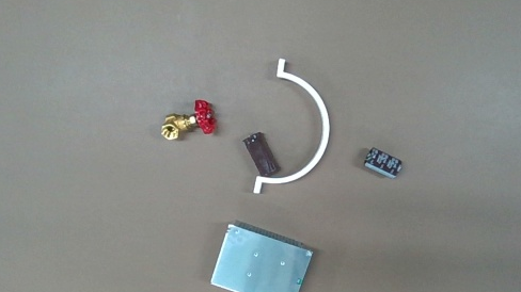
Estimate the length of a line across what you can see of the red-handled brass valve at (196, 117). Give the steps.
Actual size: about 7.4 cm
Opposite edges: (164, 123), (214, 115)
Apparent size = sqrt((214 - 164)^2 + (123 - 115)^2) = 51 px
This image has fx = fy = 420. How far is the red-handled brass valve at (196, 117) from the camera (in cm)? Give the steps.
Depth = focal length * actual size / apparent size = 420 * 7.4 / 51 = 60.9 cm
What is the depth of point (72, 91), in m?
0.635
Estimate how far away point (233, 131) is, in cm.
62.9
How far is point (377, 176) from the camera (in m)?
0.625
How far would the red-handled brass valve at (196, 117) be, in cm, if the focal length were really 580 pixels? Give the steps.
Depth = focal length * actual size / apparent size = 580 * 7.4 / 51 = 84.2 cm
